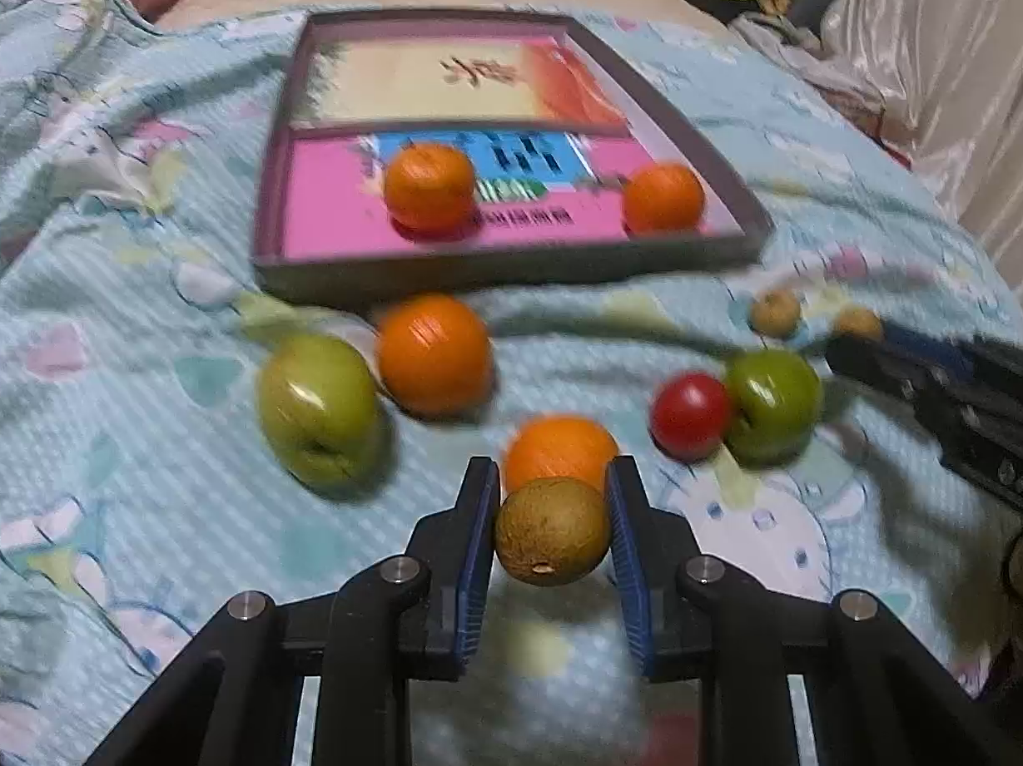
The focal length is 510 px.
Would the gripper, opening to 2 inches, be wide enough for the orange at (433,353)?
Yep
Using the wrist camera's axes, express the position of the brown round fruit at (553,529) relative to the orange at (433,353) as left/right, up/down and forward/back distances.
Right by 1.5 inches, down by 1.4 inches and back by 2.0 inches
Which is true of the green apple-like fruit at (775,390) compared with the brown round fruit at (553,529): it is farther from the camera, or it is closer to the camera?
Farther
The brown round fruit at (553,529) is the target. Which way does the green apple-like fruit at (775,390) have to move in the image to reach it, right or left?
Left
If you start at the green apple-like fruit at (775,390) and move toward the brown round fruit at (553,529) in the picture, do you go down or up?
Down
